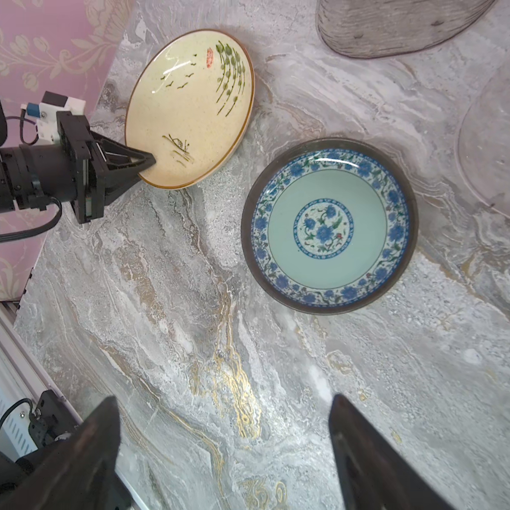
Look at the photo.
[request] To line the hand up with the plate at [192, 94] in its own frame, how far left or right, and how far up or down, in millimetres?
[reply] 32 millimetres left, then 87 millimetres up
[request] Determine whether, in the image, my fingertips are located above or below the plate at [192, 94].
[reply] below
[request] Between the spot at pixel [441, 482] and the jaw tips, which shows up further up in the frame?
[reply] the jaw tips
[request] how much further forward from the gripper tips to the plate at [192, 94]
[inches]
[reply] 13.2 inches
